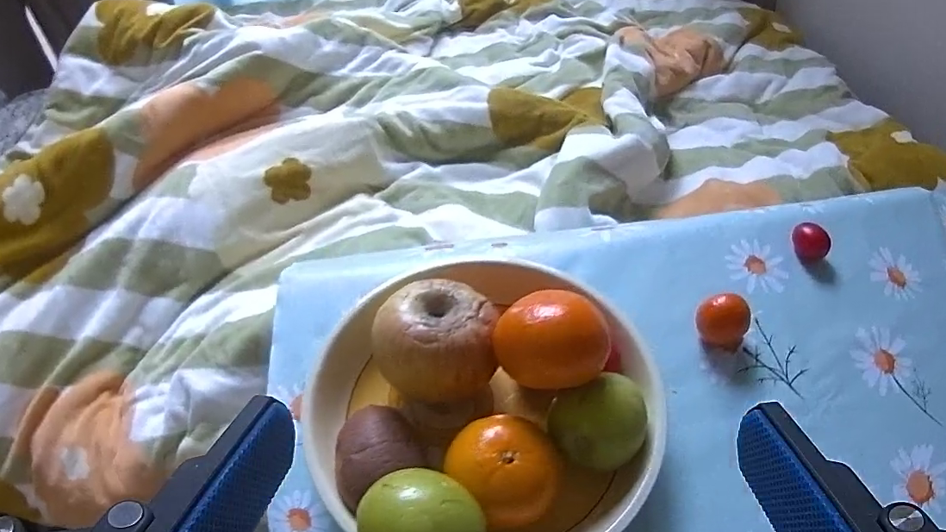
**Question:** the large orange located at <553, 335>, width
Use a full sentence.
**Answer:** The large orange located at <553, 335> measures 0.058 m across.

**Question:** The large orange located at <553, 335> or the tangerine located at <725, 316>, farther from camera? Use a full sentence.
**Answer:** Of the large orange located at <553, 335> and the tangerine located at <725, 316>, the one sitting further away is the tangerine.

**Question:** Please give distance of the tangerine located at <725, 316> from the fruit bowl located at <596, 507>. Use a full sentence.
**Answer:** The Euclidean distance from the tangerine located at <725, 316> to the fruit bowl located at <596, 507> measures 0.147 m.

